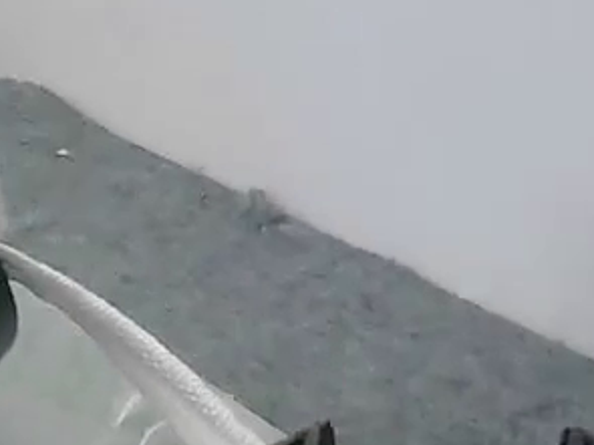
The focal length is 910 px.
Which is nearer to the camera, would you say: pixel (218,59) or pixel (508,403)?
pixel (508,403)

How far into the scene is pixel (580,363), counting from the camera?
45.0 cm

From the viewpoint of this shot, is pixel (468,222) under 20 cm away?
no

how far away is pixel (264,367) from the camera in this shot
43.3 cm

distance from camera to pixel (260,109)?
57.5 cm

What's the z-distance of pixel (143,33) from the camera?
61.6 cm

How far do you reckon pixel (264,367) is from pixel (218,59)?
22.8 cm

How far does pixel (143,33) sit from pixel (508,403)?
34.8 cm

